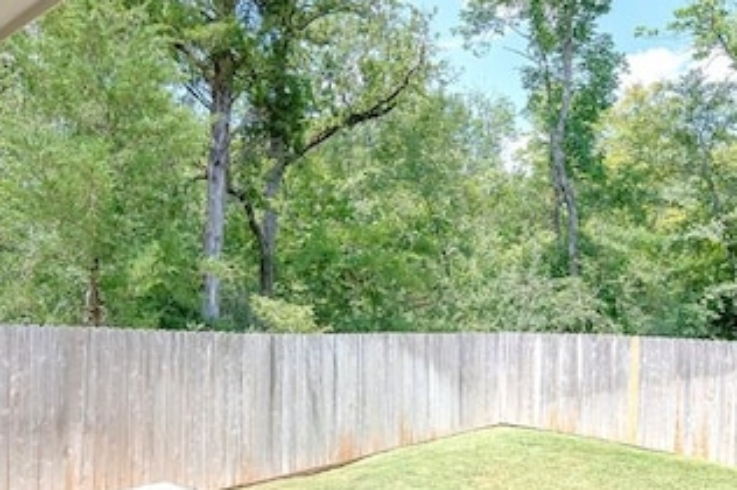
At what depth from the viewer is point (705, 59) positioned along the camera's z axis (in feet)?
42.4

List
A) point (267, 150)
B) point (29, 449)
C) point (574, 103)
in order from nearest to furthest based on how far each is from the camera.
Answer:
point (29, 449) < point (267, 150) < point (574, 103)

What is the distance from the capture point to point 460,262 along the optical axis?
47.6 ft

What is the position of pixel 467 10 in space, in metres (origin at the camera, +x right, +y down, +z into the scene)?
(2.24, -5.19, 15.82)

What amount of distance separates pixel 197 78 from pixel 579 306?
820 centimetres

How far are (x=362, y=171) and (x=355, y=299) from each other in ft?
8.28

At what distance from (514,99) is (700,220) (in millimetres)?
5581

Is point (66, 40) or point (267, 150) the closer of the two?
point (66, 40)

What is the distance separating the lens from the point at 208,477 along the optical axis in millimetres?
5541

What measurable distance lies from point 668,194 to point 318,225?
7.05 m

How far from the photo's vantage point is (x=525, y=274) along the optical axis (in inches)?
562

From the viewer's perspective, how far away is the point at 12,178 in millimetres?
8103

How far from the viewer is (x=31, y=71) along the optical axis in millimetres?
8080

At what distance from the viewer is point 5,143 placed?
7889 mm

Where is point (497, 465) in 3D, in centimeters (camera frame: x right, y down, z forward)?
(130, 223, 667)

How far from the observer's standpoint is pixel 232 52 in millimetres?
11302

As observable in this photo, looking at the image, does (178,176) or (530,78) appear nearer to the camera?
(178,176)

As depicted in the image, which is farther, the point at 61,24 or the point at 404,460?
the point at 61,24

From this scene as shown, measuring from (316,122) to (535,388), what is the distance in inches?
267

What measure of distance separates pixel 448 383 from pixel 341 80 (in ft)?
22.6

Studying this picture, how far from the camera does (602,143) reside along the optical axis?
1526 centimetres

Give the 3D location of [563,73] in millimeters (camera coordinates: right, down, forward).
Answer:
(4262, -3685, 15248)

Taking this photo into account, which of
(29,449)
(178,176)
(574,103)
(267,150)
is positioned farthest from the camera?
(574,103)
